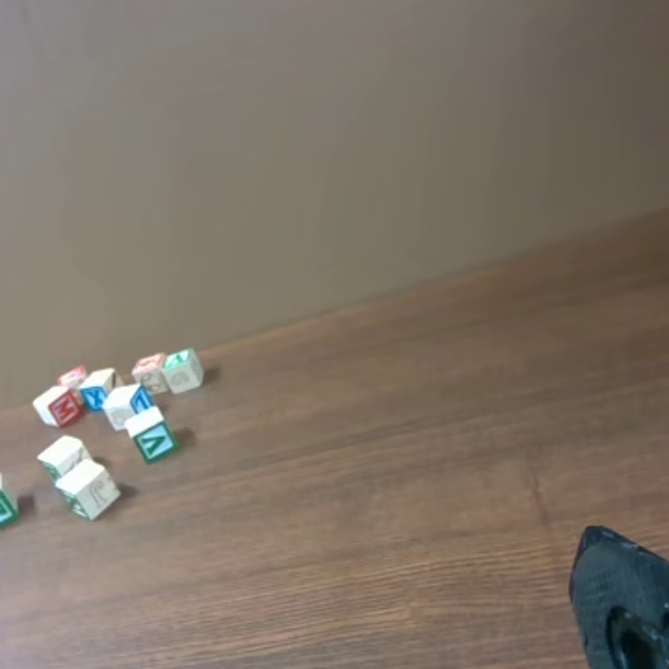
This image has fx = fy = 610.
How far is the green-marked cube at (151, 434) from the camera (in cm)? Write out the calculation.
True size ~ 4.1 cm
Opposite edges: (139, 414), (164, 456)
Apparent size = sqrt((164 - 139)**2 + (456 - 414)**2) = 49 px
Depth = focal length * true size / apparent size = 610 * 4.1 / 49 = 51.0 cm
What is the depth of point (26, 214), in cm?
62.3
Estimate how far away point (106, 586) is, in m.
0.390
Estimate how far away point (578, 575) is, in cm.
9.3
